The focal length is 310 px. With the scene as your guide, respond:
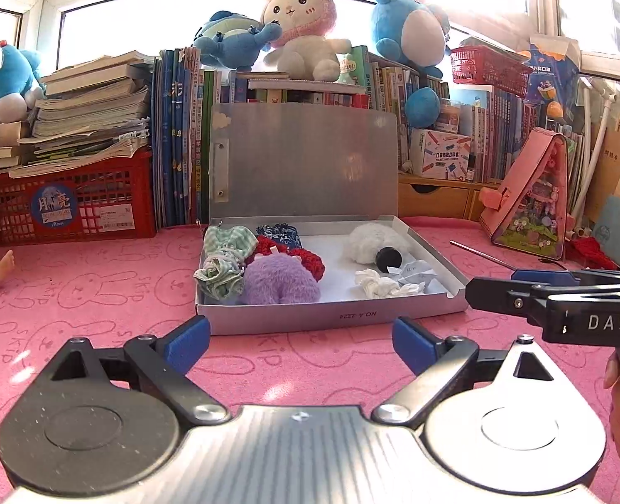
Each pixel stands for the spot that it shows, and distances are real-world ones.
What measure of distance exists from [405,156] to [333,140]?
0.196 metres

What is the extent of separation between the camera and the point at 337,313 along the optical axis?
28.6cm

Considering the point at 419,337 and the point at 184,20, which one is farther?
the point at 184,20

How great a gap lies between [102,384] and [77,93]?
0.487 metres

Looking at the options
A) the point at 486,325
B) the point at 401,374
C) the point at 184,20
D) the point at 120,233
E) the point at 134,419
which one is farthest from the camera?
the point at 184,20

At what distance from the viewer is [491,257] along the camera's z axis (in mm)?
470

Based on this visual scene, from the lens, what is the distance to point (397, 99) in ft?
1.800

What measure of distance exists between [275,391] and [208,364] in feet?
0.207

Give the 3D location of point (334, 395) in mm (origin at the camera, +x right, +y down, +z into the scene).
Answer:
(20, 112, 224)

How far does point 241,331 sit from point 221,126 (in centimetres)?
32.7

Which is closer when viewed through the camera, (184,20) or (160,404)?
(160,404)

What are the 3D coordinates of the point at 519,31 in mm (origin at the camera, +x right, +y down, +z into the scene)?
(657, -675, 607)

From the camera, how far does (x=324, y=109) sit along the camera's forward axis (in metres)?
0.478

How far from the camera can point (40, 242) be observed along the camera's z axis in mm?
395

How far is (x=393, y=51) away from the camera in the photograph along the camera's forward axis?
19.64 inches

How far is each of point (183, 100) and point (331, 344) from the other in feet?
1.303

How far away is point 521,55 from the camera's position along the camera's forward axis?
0.515m

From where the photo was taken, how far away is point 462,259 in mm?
462

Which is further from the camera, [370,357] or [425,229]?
[425,229]

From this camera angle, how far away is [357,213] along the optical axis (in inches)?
20.18

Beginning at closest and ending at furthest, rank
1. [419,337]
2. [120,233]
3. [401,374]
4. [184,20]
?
[419,337]
[401,374]
[120,233]
[184,20]

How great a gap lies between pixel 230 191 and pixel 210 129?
0.344ft

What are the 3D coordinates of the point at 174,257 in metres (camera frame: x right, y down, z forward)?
(-0.188, 0.008, 0.402)
